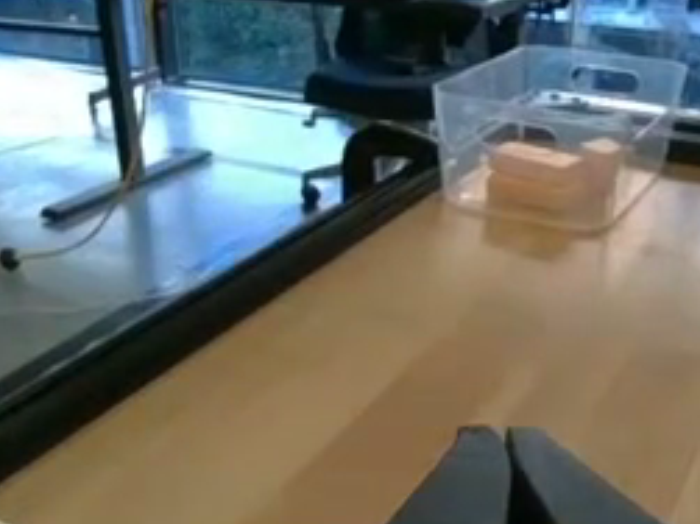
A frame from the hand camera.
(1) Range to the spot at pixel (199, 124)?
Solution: 153.3in
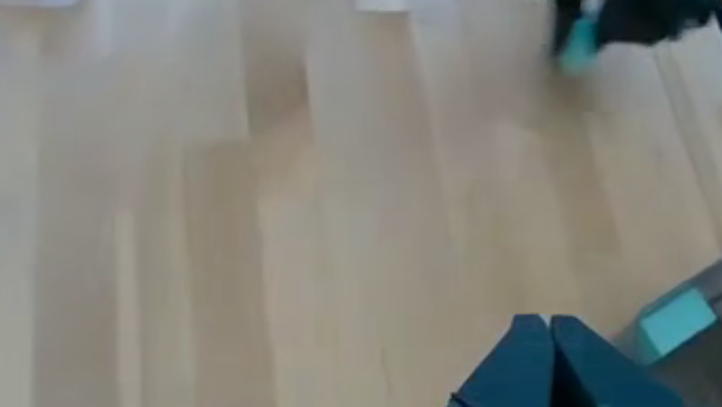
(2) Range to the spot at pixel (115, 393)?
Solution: 18.1in
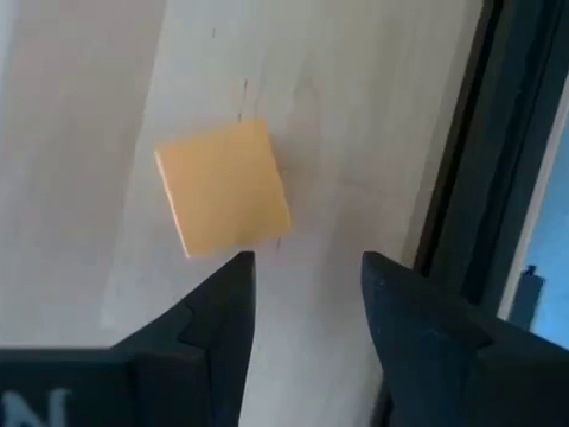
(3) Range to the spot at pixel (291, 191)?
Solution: 5.0in
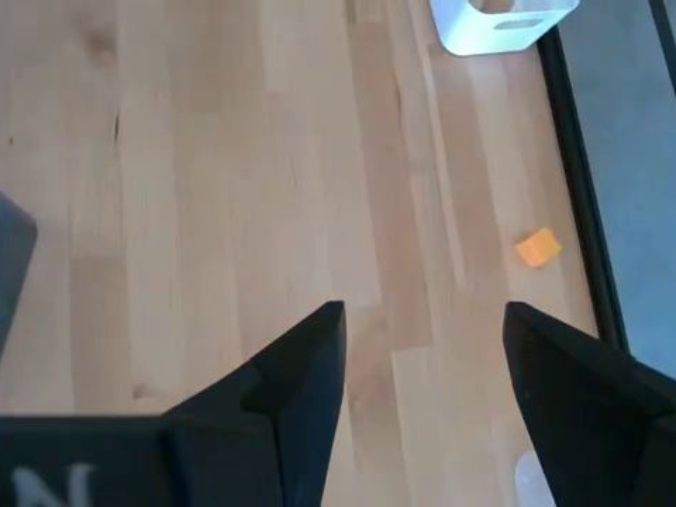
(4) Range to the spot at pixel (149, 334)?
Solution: 16.6in
